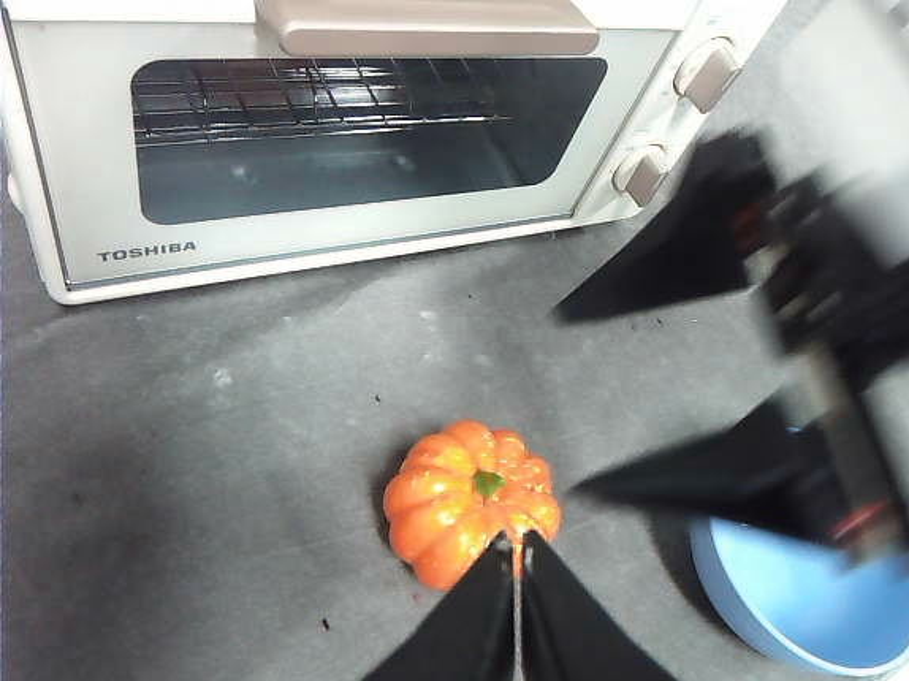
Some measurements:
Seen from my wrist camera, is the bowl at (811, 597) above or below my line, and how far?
0.194 m down
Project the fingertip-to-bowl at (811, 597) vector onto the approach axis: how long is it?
0.244 m
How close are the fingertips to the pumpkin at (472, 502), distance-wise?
0.215 m
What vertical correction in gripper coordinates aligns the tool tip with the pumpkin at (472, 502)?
0.100 m down
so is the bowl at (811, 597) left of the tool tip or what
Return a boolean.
false
